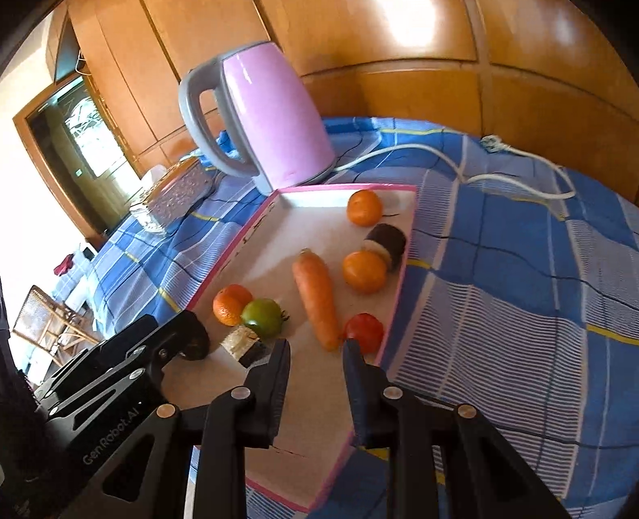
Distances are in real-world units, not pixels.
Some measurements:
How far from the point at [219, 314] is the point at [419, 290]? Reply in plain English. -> About 17.5 cm, straight-line.
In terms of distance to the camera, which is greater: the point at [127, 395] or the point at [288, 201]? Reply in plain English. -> I'd go with the point at [288, 201].
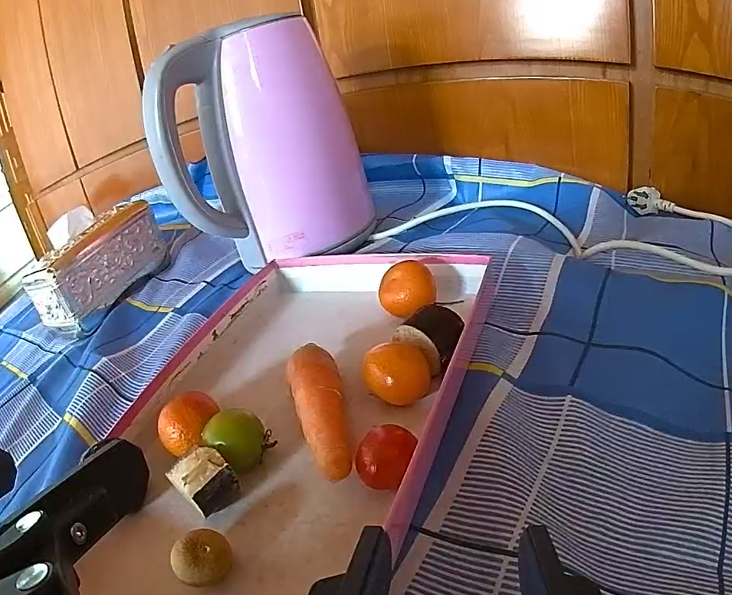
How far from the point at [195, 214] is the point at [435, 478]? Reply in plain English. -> About 29.2 cm, straight-line.
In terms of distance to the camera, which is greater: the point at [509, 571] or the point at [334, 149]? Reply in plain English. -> I'd go with the point at [334, 149].
